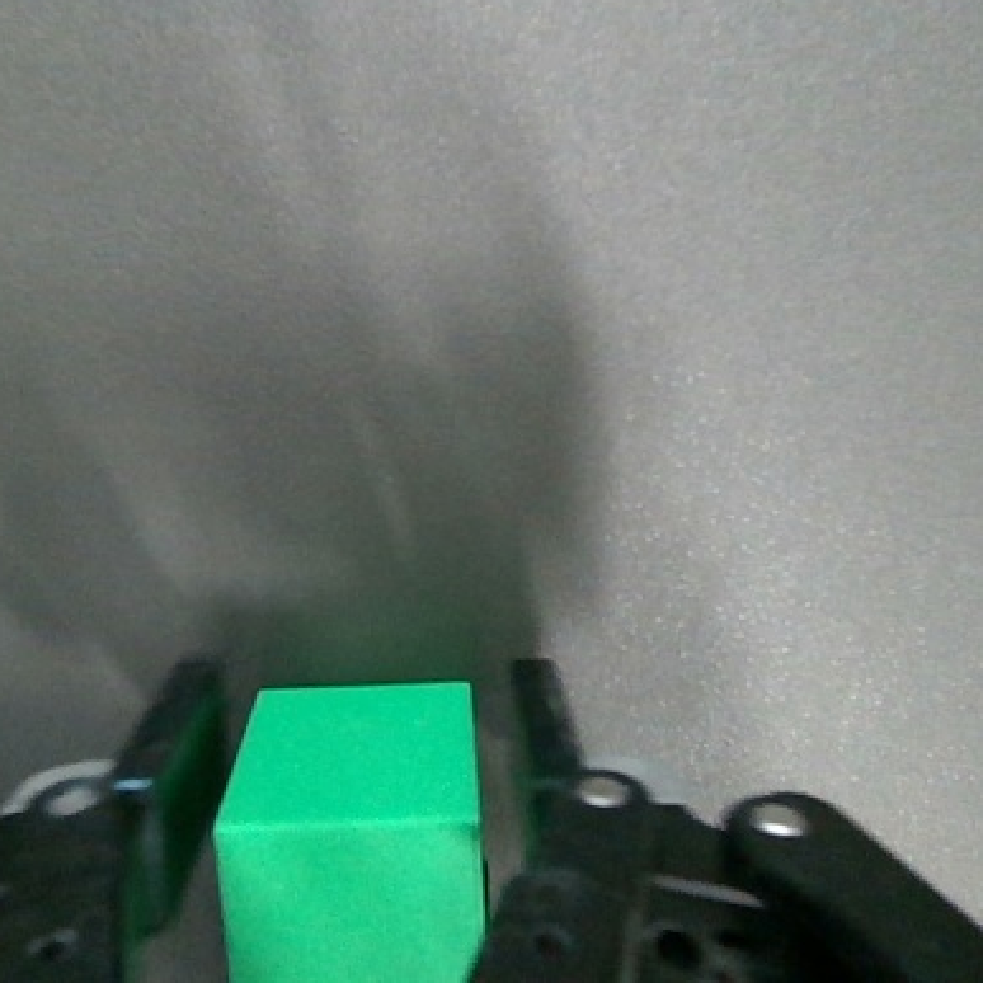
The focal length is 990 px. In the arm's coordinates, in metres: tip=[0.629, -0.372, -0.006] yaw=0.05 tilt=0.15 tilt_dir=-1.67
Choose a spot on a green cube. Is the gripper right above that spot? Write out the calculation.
Green cube: at (354, 819)
Where the gripper would land: (365, 756)
Error right in the image ≈ 0.003 m
Error up in the image ≈ 0.020 m, ignoring height (the point only appears below the landing spot because of the viewpoint)
Image right, in the arm's axes = (cos(yaw), sin(yaw)) = (cos(0.05), sin(0.05)) = (0.999, 0.050)
Image up, in the arm's axes = (-sin(yaw), cos(yaw)) = (-0.050, 0.999)
Move = error right · image right + error up · image up = 0.003 · (0.999, 0.050) + 0.020 · (-0.050, 0.999) = (0.002, 0.020) m
New position = tip + move = (0.629, -0.372) + (0.002, 0.020) = (0.631, -0.352) m
Distance to move = √(0.002² + 0.020²) = 0.02010 m
Lined up (within 0.02 m)? 0.02010 ≥ 0.02, so no
